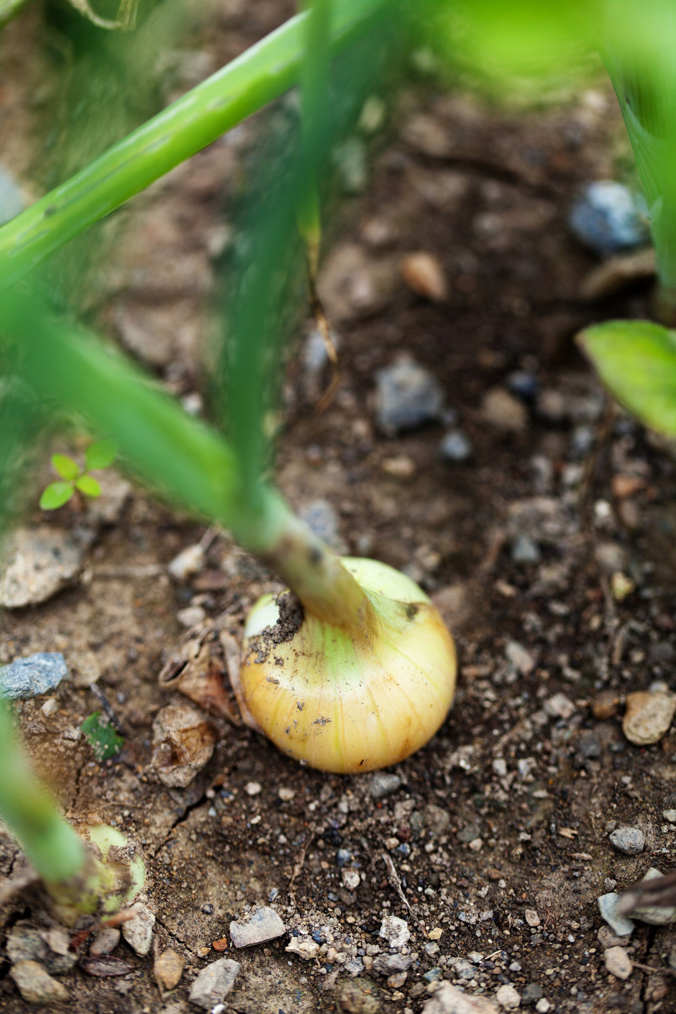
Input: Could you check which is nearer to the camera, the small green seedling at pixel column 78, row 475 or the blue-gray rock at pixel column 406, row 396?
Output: The small green seedling.
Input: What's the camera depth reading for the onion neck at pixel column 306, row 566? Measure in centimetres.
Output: 29.5 cm.
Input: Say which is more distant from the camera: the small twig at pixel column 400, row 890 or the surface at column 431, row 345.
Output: The surface at column 431, row 345.
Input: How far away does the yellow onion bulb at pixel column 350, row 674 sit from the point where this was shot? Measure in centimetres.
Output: 32.8 cm.
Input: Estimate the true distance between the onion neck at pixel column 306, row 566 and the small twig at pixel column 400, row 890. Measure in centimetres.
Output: 11.7 cm.
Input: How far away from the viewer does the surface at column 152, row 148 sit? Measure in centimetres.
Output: 30.8 cm.
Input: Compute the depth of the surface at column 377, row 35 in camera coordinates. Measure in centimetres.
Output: 30.7 cm.
